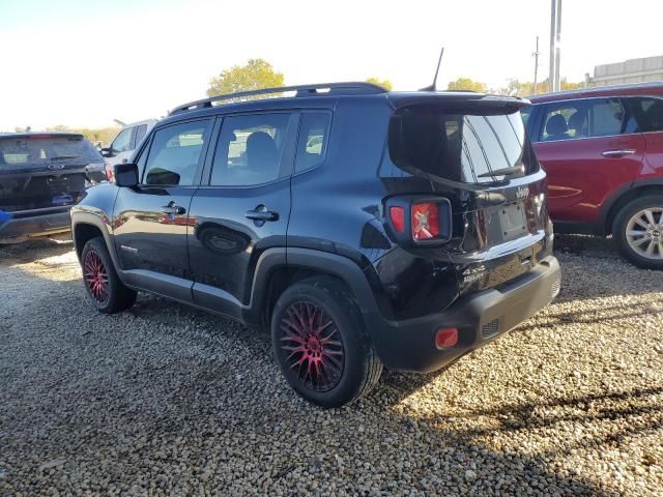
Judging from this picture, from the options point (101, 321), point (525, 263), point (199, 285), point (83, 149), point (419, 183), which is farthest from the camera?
point (83, 149)

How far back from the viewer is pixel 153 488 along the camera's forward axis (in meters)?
2.48

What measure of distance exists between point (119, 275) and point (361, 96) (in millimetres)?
2784

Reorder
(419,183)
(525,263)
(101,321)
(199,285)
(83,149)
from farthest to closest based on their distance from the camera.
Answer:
(83,149)
(101,321)
(199,285)
(525,263)
(419,183)

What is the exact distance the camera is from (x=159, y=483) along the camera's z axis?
2.51m

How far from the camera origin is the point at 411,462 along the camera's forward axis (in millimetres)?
2555

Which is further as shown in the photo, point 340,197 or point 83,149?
point 83,149

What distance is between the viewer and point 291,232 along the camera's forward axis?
297cm

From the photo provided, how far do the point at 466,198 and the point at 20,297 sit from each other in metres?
4.98

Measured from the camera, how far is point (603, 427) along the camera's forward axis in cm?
274

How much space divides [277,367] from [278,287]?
2.14 ft

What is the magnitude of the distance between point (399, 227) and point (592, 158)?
12.5 ft

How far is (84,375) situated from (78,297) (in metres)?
2.08

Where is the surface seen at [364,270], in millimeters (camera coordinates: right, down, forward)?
(160, 109, 2650)

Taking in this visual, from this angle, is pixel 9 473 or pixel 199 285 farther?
pixel 199 285

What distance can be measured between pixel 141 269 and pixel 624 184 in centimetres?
457

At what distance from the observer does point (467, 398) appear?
309 cm

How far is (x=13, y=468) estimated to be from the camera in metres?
2.68

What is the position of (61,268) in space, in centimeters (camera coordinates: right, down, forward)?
(-346, 26, 692)

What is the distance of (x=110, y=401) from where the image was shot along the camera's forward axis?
3.29 m

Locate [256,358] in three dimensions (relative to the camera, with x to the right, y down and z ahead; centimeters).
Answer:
(-52, 77, 377)

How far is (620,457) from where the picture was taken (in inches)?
98.3

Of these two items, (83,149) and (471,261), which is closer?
(471,261)
